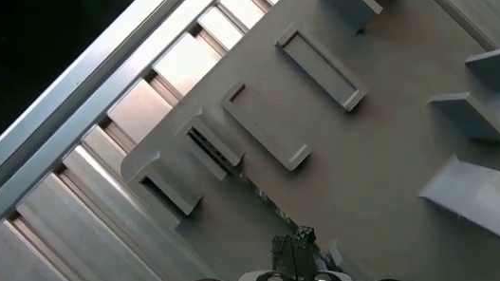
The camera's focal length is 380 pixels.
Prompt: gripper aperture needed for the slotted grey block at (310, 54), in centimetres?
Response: Just about 1.7 centimetres.

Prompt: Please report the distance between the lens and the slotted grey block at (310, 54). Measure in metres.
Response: Approximately 0.216 metres.

